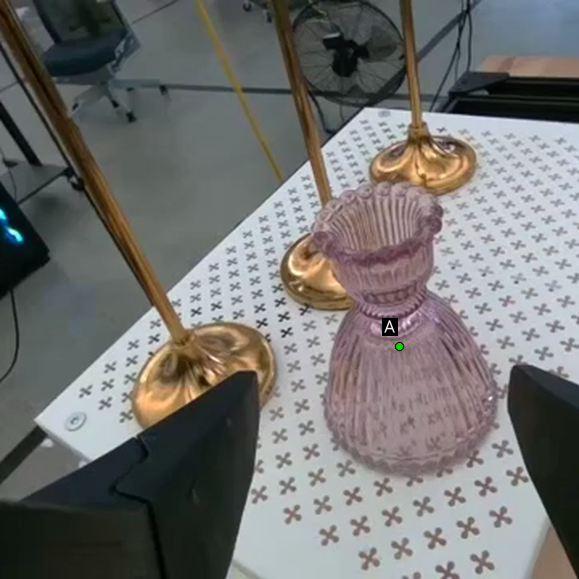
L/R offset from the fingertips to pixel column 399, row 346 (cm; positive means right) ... 1.2
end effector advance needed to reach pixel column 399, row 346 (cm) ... 5.5
